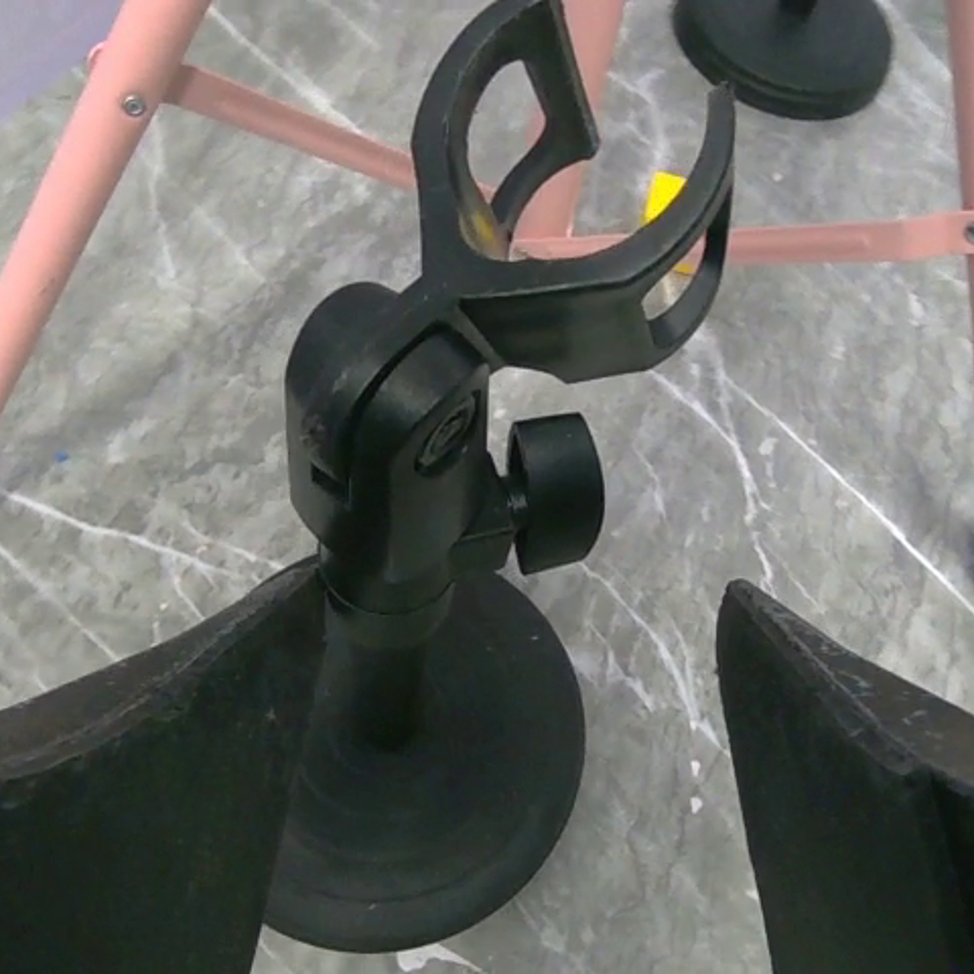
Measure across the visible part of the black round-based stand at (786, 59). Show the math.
Real span ~ 10.0 cm
Edge pixels: (688, 59), (889, 59)
Span in pixels = 889 - 688 = 201 px
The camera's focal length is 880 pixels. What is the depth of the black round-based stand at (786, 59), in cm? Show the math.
Distance = focal length * real span / span in pixels = 880 * 10.0 / 201 = 43.8 cm
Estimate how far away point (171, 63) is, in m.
0.176
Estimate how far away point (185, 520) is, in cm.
27.7
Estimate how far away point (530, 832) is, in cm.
24.0
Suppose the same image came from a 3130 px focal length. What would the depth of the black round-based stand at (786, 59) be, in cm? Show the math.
Distance = focal length * real span / span in pixels = 3130 * 10.0 / 201 = 155.7 cm
